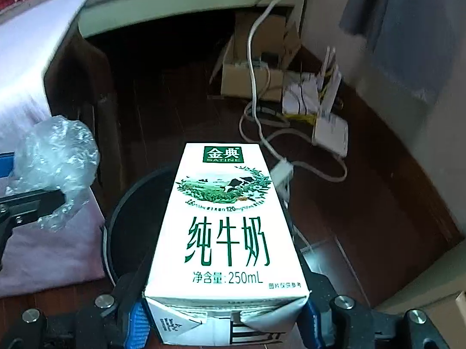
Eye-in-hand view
Operator: How broad is the box at 225,278?
Robot: around 5.1 cm
